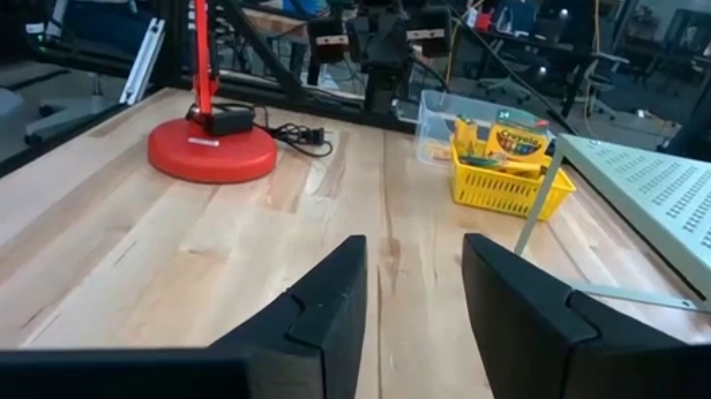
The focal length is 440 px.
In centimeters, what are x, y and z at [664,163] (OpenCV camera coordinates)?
(25.9, -3.0, 34.9)

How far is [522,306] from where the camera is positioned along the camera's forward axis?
72 millimetres

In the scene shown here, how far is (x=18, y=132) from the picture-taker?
497 mm

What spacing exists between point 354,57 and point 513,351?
536 mm

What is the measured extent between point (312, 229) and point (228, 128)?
0.607ft

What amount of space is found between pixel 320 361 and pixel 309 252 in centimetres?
36.0

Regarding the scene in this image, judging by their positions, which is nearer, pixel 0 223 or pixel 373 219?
pixel 0 223

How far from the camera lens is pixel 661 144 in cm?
392.4

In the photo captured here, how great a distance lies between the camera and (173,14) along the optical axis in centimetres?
68.8

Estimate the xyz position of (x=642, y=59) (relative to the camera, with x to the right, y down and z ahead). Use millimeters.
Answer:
(2847, -1382, 4101)

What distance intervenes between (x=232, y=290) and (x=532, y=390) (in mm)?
314

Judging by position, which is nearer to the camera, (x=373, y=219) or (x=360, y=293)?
(x=360, y=293)

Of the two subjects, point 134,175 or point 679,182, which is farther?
point 134,175

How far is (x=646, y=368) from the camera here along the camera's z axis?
4.5 cm

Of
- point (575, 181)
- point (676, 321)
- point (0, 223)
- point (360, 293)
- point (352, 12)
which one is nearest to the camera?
point (360, 293)

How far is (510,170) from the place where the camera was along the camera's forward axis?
53.2 cm

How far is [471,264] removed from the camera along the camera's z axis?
98 millimetres

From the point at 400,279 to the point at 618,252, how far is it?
1.012 ft

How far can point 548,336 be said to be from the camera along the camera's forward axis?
0.211ft

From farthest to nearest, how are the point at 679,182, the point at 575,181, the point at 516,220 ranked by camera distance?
the point at 575,181, the point at 516,220, the point at 679,182

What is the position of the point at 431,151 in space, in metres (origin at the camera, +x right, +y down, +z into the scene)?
(0.116, -0.073, 0.665)

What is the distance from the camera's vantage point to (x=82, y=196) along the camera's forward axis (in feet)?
1.410

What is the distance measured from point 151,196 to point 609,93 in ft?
15.906
